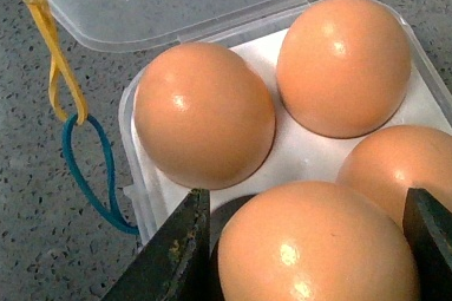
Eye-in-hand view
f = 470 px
(1) Find the true width of the egg @ <202, 106>.
A: 29 millimetres
B: 66 millimetres
C: 44 millimetres
Solution: C
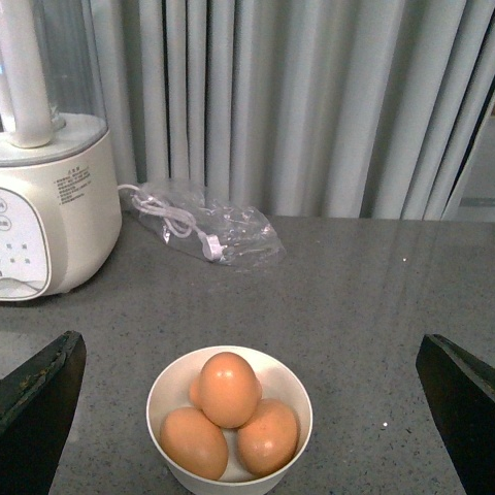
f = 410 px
(2) Find the true width of the topmost egg.
A: 90 millimetres
B: 43 millimetres
Solution: B
